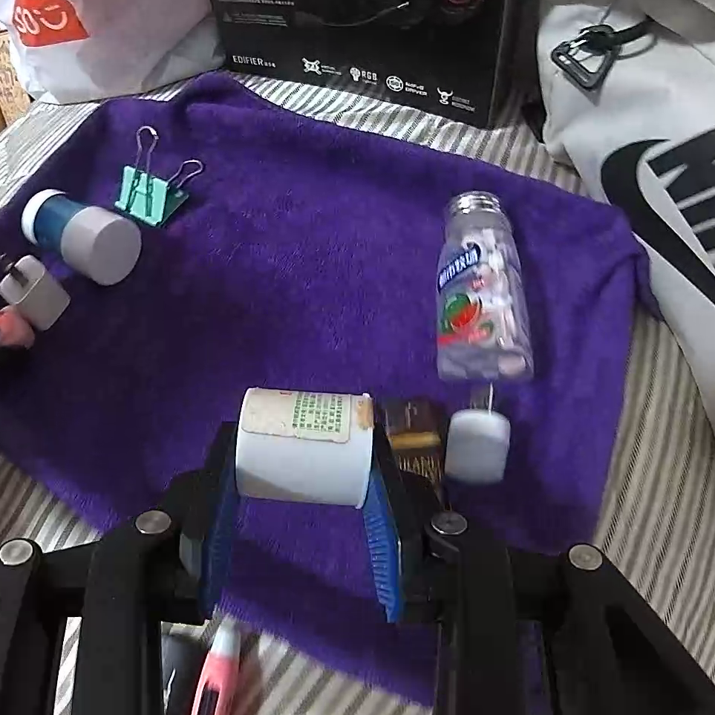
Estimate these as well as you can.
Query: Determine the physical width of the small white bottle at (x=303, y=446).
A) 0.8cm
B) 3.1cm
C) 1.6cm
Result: B) 3.1cm
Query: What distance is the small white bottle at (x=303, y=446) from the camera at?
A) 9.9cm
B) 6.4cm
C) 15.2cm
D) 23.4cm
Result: A) 9.9cm
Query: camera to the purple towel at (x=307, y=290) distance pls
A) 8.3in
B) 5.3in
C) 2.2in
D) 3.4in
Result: A) 8.3in
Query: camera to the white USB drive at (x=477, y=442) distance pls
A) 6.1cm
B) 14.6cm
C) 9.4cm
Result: B) 14.6cm
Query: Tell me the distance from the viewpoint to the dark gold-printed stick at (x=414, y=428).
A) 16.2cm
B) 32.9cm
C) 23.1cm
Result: A) 16.2cm
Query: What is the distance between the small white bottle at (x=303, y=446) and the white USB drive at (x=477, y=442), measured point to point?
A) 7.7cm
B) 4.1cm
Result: A) 7.7cm
